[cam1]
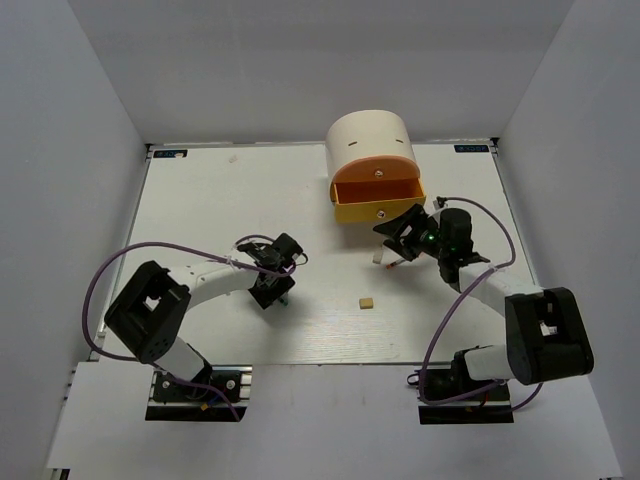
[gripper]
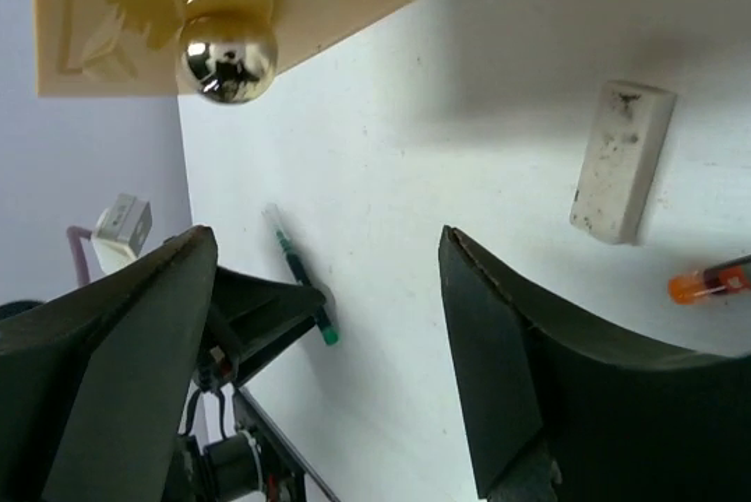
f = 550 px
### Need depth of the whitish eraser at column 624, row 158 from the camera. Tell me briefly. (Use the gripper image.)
About 180 mm from the camera.

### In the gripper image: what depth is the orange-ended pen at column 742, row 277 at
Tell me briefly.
Roughly 156 mm from the viewpoint.

